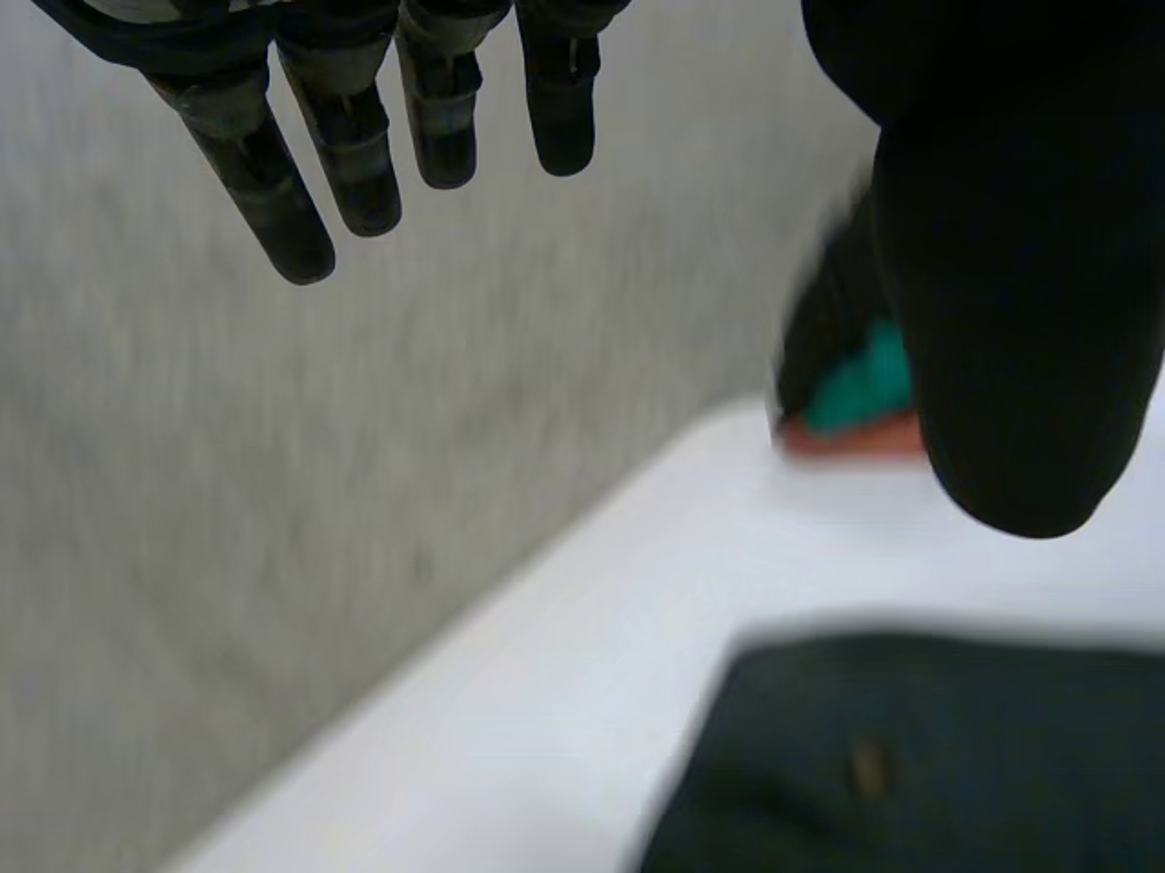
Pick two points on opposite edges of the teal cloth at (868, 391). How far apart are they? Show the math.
Actual span ≈ 5.4 cm
Endpoints: (839, 366), (894, 413)
Span in pixels = √((894 − 839)² + (413 − 366)²) = 72 px
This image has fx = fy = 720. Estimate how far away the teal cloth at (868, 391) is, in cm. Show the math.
Depth = focal length × actual span ÷ span in pixels = 720 × 5.4 ÷ 72 = 54.0 cm
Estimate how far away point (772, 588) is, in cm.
47.7
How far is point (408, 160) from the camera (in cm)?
71.1
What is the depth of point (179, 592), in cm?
55.5
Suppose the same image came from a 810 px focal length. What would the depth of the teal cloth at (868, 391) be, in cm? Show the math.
Depth = focal length × actual span ÷ span in pixels = 810 × 5.4 ÷ 72 = 60.8 cm
